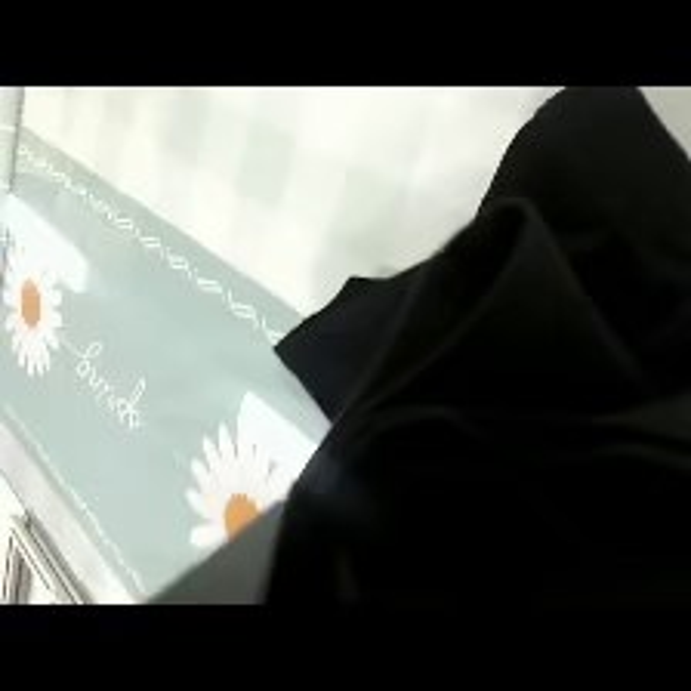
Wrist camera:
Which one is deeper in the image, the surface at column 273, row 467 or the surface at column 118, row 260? surface at column 118, row 260
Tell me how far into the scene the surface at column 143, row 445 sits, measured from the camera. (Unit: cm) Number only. 50.9
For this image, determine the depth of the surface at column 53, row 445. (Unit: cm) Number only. 62.2
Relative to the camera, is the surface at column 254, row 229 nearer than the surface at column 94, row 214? yes
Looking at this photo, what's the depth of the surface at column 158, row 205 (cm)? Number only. 45.9
